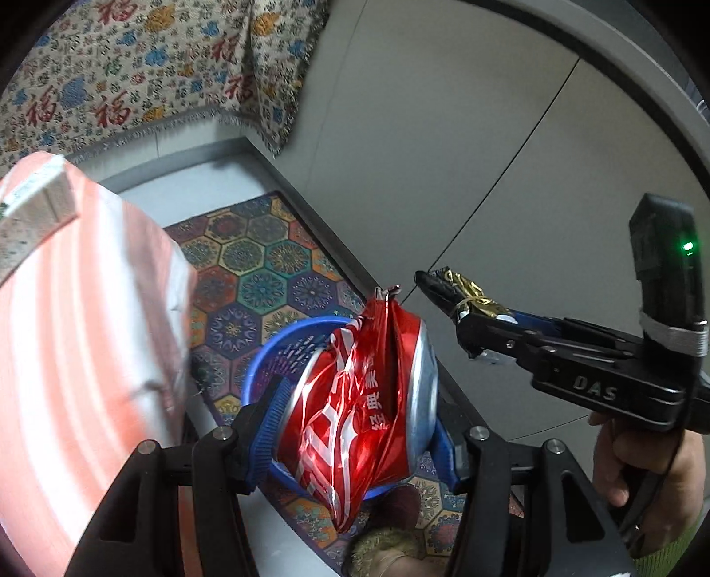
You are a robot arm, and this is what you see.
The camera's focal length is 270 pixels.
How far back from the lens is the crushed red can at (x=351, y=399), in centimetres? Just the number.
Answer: 10.1
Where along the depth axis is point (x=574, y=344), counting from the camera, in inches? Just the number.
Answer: 3.8
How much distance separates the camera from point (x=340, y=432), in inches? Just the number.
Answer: 3.7
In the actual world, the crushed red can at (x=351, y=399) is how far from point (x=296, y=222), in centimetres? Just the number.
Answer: 80.1
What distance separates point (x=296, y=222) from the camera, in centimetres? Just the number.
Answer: 82.4
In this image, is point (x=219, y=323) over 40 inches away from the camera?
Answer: Nope
